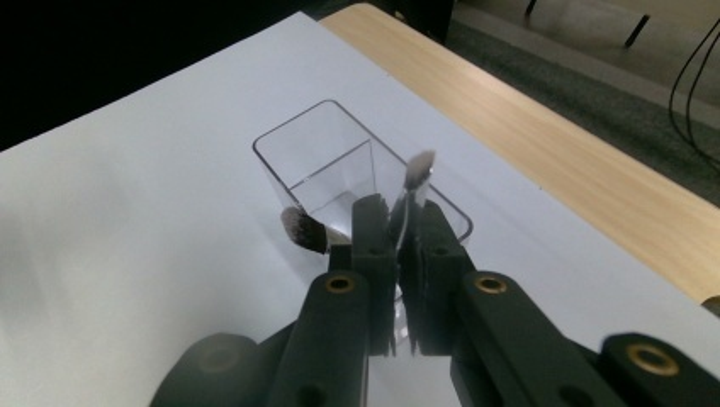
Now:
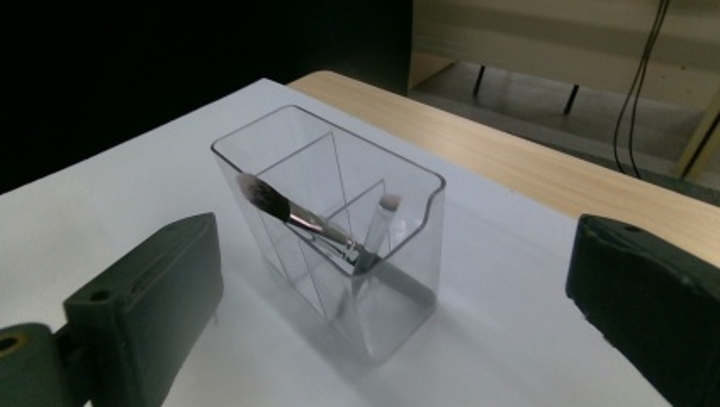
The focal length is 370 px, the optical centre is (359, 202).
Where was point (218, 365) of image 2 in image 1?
[255, 330]
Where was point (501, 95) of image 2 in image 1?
[558, 17]
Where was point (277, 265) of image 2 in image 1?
hidden
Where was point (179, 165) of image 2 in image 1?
[214, 115]
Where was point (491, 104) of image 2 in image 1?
[544, 27]
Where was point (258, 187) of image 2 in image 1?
[301, 227]
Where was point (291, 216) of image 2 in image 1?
[327, 246]
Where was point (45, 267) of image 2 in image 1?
[100, 214]
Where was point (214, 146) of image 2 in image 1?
[255, 145]
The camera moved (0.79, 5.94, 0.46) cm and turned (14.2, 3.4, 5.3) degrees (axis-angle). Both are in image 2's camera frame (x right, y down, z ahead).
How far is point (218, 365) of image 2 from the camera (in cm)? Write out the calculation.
Match in image 1: (255, 330)
Lens distortion: small
Corrected for the turn = (255, 330) rotated by (-14.2, -3.4, -5.3) degrees = (234, 461)
Parallax in y = 461 − 365 = 96 px
Pixels from centre = 461 − 202 = 259 px
Depth = (focal length × move down − pixels from centre × move ahead) ÷ parallax = (370 × 5.94 − 259 × 0.46) ÷ 96 = (2197.8 − 119.14) ÷ 96 = 2078.66 ÷ 96 = 21.7 cm
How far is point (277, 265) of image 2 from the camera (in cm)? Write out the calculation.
Match in image 1: hidden, so can't triangulate
Depth ≈ 25.0 cm
